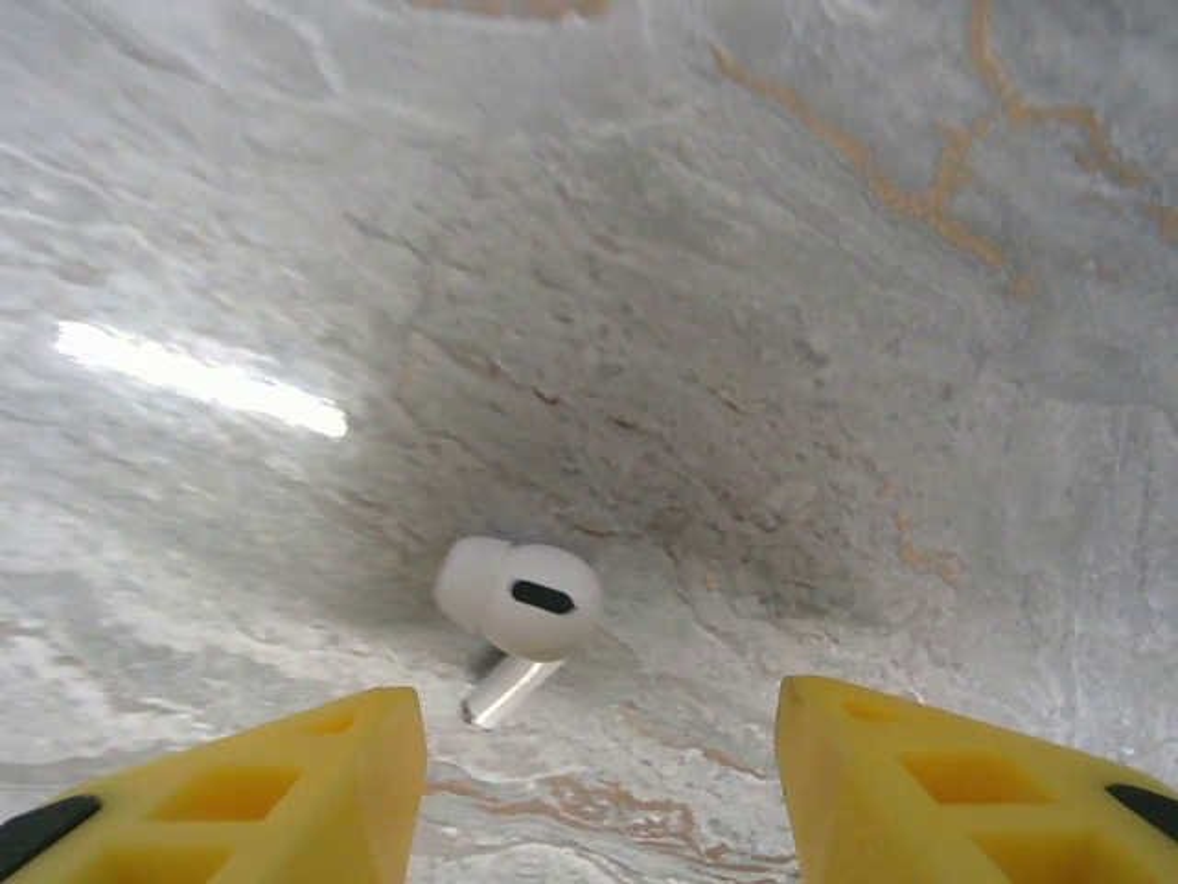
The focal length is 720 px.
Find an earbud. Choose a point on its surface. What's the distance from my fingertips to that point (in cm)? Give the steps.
Where the fingertips would meet: pixel (600, 714), depth ≈ 9.4 cm
Earbud: pixel (521, 604), depth ≈ 9.2 cm
Ahead = object depth − fingertip depth = 9.2 − 9.4 = -0.2 cm
Right of the fingertips ≈ -1.0 cm
Down from the fingertips ≈ -1.5 cm
Distance = √(ahead² + right² + down²) = √((-0.2)² + (-1.0)² + (-1.5)²) = 1.8 cm
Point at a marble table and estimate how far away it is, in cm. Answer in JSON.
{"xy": [829, 277], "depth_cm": 8.8}
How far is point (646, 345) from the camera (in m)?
0.091
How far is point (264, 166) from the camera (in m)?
0.083
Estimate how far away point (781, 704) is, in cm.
9.2
